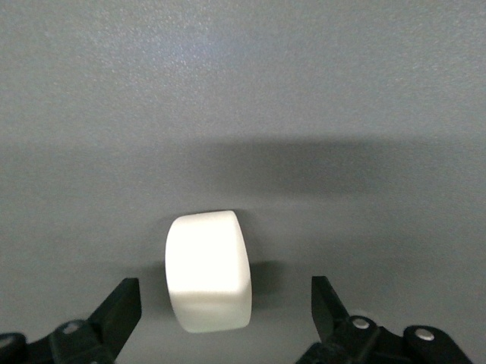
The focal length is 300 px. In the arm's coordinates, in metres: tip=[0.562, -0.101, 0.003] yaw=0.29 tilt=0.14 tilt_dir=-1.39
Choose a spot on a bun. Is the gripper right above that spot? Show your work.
Bun: at (209, 281)
Where the gripper would land: (226, 296)
Error right in the picture ≈ -0.005 m
Error up in the picture ≈ 0.025 m
Picture right, in the arm's axes = (cos(yaw), sin(yaw)) = (cos(0.29), sin(0.29)) = (0.958, 0.286)
Picture up, in the arm's axes = (-sin(yaw), cos(yaw)) = (-0.286, 0.958)
Move = error right × picture right + error up × picture up = -0.005 × (0.958, 0.286) + 0.025 × (-0.286, 0.958) = (-0.012, 0.023) m
Target = tip + move = (0.562, -0.101) + (-0.012, 0.023) = (0.550, -0.078) m
Length of the move = √((-0.012)² + 0.023²) = 0.026 m
Lined up (within 0.02 m)? 0.026 ≥ 0.02, so no
